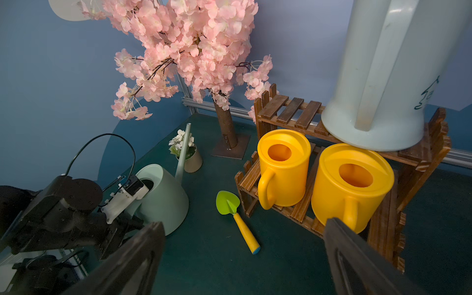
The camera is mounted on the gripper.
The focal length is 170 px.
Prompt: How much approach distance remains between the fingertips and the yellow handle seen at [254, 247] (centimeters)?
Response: Something like 19.8 centimeters.

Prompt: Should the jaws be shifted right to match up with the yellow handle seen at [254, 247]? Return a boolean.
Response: True

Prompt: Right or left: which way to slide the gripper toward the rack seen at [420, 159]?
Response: I'm going with right.

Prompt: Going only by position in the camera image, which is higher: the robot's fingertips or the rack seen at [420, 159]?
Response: In the camera image, the rack seen at [420, 159] appears higher than the robot's fingertips.

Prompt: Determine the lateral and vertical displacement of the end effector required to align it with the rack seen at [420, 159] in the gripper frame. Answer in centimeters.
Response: To line the gripper up with the rack seen at [420, 159] in its own frame, it should move 26.4 centimeters to the right and 4.2 centimeters down.

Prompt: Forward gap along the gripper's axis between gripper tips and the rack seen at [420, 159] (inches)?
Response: Approximately 5.5 inches.

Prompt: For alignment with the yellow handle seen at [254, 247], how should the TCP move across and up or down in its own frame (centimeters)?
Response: Shift 4.5 centimeters to the right and 32.3 centimeters down.

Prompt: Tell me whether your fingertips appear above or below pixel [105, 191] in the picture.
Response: The fingertips appear below pixel [105, 191] in the picture.

